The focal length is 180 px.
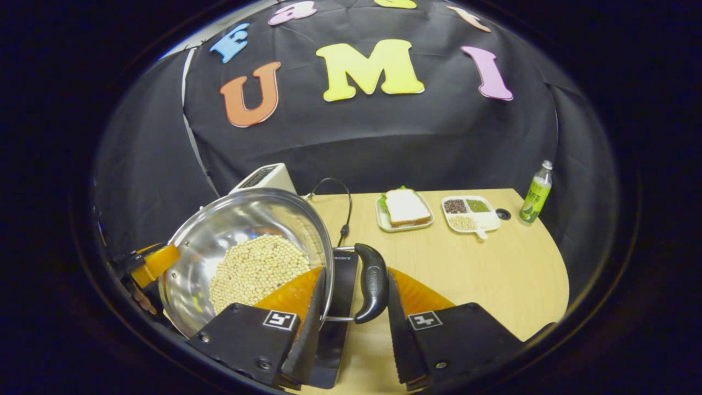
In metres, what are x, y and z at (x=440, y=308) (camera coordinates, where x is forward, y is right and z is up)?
(0.071, 0.048, -0.066)

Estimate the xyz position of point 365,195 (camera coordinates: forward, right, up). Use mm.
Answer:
(593, 44, 25)

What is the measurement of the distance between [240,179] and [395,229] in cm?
70.2

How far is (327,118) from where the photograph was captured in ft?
1.877

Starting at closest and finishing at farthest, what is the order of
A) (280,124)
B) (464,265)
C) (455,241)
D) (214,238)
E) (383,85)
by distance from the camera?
(214,238)
(464,265)
(455,241)
(383,85)
(280,124)

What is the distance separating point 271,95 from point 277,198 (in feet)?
1.926

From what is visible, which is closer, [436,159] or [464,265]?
[464,265]

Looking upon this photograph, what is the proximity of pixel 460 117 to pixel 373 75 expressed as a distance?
0.356m

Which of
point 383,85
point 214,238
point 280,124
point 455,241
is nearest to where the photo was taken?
point 214,238

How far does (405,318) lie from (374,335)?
233 mm

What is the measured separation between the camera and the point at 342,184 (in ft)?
2.327

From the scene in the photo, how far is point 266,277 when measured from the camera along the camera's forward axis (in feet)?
0.620

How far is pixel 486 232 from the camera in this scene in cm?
35.5

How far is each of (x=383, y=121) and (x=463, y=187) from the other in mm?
452

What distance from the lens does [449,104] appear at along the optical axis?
46.7 cm

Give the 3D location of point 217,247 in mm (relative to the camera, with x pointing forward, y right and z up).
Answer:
(218, -222, -84)

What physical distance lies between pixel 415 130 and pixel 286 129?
0.485 m

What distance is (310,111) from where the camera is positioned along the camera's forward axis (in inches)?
21.98

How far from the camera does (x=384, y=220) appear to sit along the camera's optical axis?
462 mm

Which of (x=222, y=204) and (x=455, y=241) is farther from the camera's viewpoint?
(x=455, y=241)

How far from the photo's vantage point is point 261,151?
63.7cm

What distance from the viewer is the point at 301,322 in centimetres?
6.6

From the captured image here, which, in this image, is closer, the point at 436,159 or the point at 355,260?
the point at 355,260
